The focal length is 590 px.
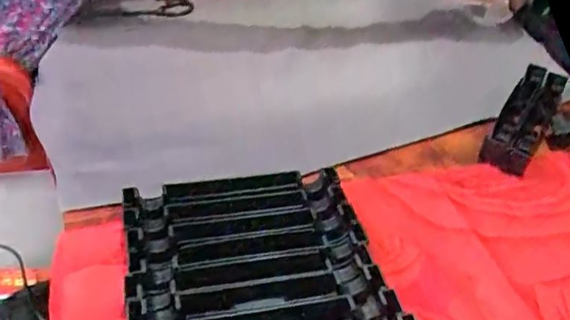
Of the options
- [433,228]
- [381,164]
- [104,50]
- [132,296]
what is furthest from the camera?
[104,50]

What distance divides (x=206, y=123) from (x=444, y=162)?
428 mm

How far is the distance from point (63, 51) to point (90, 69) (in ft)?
0.168

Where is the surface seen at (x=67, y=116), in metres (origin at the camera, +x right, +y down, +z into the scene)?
(-0.338, -0.068, 0.921)

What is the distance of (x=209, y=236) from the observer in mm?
490

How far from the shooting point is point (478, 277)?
50.6 cm

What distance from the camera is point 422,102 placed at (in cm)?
88.7

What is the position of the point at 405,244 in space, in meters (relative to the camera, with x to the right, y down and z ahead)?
(0.108, 0.075, 0.526)

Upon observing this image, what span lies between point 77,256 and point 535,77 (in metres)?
0.578

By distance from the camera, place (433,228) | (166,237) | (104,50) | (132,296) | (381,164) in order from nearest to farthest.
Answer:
(132,296)
(166,237)
(433,228)
(381,164)
(104,50)

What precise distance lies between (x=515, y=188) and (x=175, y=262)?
0.351 metres

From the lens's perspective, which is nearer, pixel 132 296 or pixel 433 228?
pixel 132 296

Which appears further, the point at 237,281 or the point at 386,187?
the point at 386,187

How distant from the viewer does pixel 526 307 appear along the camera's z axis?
490 mm

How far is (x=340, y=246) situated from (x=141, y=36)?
51.1 cm

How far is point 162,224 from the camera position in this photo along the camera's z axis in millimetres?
502

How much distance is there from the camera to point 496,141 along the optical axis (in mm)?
643

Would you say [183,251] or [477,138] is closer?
[183,251]

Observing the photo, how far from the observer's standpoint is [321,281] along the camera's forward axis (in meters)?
0.464

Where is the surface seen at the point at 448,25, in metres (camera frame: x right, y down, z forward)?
(0.245, -0.201, 0.882)

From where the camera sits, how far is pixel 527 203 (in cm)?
58.6

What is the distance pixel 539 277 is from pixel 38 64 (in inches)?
27.76

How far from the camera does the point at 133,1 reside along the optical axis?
912 mm
